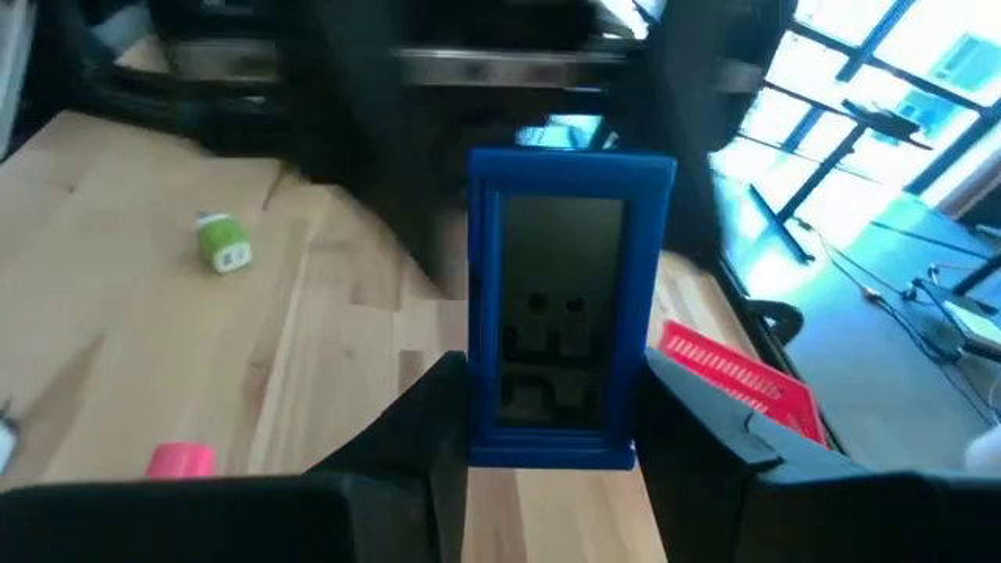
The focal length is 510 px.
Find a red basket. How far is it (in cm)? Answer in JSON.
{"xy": [756, 383], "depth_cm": 47.6}
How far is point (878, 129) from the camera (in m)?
3.413
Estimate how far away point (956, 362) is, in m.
2.785
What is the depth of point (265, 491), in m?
0.035
